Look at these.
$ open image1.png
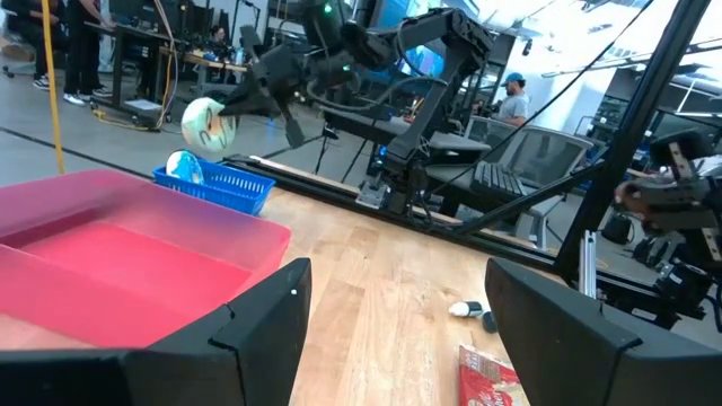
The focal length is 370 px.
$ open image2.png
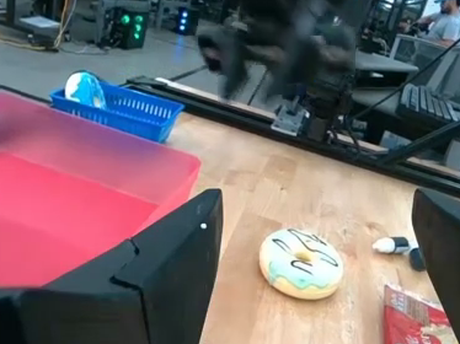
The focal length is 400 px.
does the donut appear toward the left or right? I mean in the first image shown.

Left

